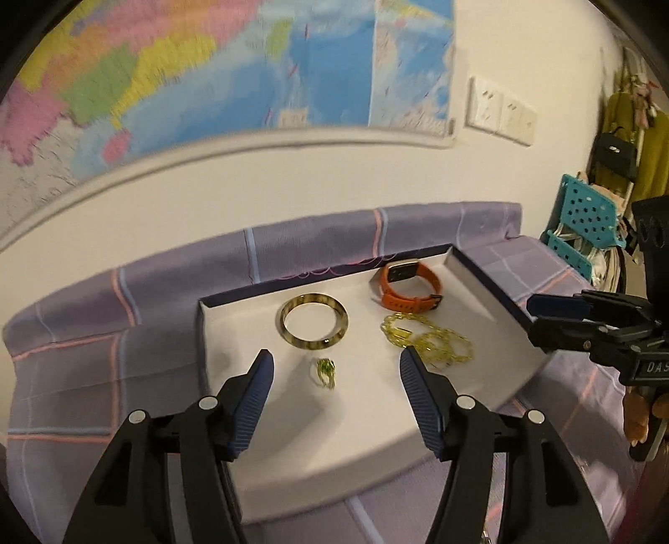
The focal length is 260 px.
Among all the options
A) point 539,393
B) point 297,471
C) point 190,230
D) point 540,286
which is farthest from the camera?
point 540,286

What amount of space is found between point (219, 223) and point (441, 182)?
328 millimetres

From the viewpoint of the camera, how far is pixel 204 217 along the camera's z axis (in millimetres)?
250

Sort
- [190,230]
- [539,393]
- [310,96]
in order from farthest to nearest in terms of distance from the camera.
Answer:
[190,230]
[310,96]
[539,393]

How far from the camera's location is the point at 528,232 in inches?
23.44

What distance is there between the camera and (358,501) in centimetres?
12.5

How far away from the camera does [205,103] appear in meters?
0.17

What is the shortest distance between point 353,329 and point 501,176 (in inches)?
17.75

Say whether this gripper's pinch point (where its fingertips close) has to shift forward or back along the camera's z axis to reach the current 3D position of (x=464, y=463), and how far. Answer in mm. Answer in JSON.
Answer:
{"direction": "back", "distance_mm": 82}

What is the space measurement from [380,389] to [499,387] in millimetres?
113

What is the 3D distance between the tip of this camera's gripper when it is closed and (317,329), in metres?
0.10

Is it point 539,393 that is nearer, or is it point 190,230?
point 539,393

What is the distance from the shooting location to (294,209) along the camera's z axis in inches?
11.53

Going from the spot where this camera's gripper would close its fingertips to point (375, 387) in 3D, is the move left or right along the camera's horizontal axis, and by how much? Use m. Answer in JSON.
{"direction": "right", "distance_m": 0.032}

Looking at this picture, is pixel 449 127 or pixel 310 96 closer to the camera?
pixel 310 96

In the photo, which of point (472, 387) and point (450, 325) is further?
point (450, 325)

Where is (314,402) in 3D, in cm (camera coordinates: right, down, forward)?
(-1.5, 8.5, 17.9)

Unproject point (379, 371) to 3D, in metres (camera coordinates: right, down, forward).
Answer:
(0.036, 0.068, 0.201)

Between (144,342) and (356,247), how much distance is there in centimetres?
27.3

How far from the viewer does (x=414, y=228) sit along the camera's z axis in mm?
355

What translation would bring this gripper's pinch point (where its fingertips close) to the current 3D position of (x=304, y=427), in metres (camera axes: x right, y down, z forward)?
(-0.022, 0.065, 0.033)

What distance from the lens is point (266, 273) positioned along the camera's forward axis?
0.30 meters

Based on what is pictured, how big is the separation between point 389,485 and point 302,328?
0.15 m

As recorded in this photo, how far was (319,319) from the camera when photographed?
0.24m

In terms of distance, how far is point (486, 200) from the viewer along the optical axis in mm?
425

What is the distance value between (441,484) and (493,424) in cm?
12.3

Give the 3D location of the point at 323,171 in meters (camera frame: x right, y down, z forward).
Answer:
(-0.014, -0.137, 0.276)
